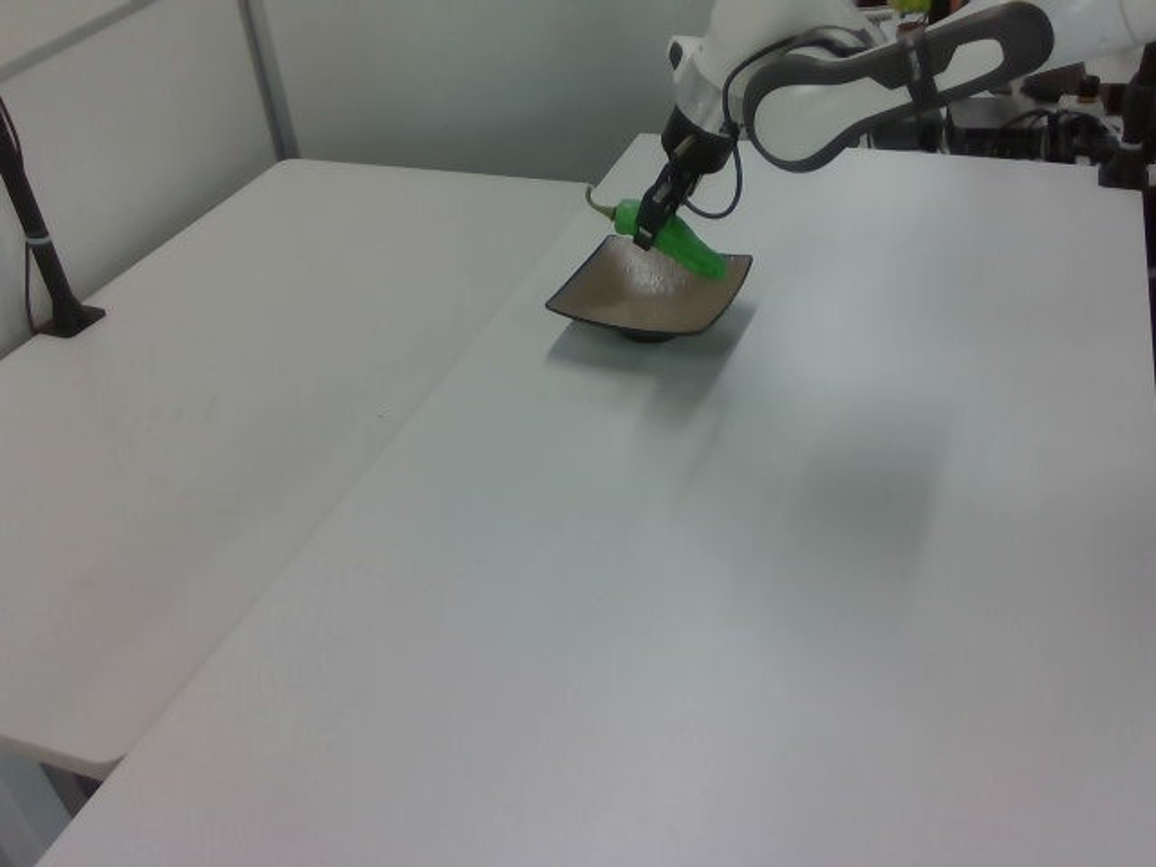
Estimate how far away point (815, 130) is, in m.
0.947
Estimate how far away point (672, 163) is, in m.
1.143
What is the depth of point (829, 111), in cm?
93.5
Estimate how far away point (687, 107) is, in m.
1.092
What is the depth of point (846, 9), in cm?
99.6
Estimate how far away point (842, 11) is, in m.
0.993
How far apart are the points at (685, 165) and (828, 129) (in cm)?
21.9
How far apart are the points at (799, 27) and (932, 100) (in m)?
0.167
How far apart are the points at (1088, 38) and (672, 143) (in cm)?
40.6
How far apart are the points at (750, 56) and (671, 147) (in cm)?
14.0
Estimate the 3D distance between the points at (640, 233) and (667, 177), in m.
0.088
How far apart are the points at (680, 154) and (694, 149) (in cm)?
1.8
